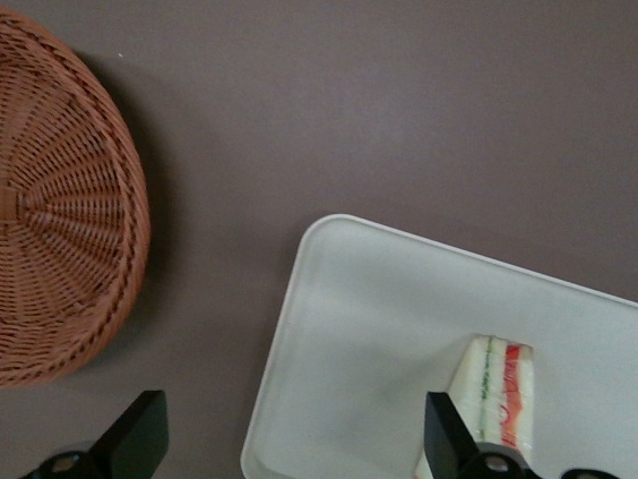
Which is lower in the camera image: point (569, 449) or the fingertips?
point (569, 449)
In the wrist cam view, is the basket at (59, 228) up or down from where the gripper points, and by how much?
4.1 centimetres up
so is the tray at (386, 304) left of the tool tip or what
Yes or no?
no
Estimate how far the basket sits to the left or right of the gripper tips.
21.8 centimetres to the left
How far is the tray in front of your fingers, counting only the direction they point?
approx. 19.8 centimetres
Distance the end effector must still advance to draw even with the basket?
approx. 21.7 centimetres
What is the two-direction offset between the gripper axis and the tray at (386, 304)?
5.8 centimetres to the right, then 2.0 centimetres down
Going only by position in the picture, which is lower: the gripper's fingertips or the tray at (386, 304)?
the gripper's fingertips
